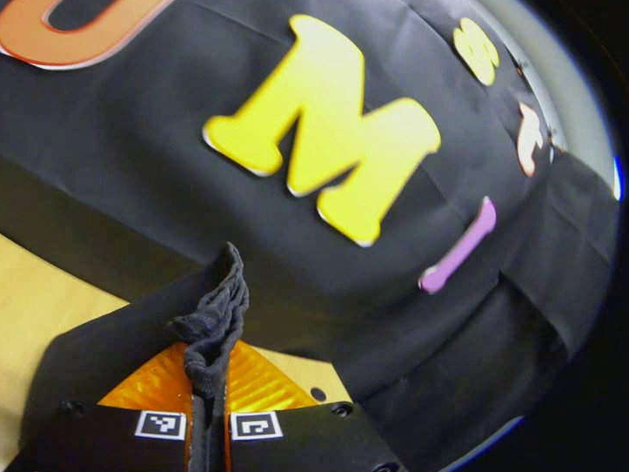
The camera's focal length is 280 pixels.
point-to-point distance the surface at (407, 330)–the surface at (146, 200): 81 cm
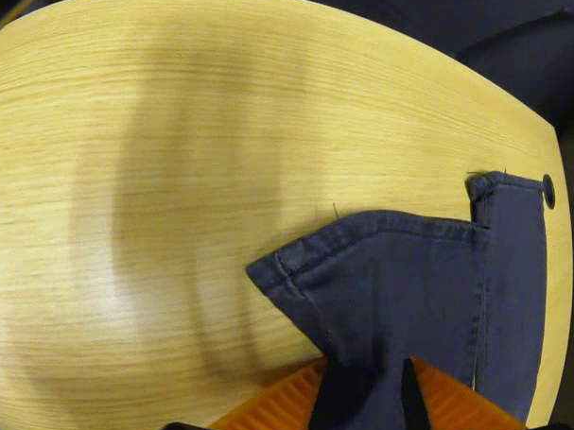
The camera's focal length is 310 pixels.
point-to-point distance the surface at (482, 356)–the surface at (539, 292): 14 cm
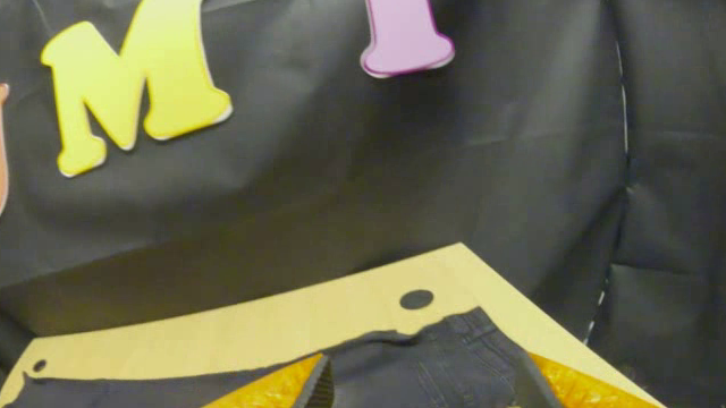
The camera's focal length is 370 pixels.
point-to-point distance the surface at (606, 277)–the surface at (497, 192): 42 cm
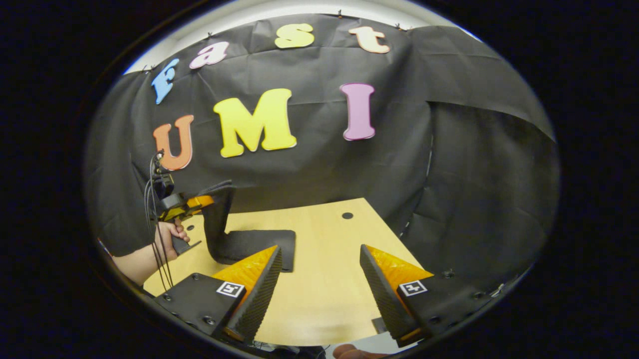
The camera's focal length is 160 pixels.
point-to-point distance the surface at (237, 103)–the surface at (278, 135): 27 cm
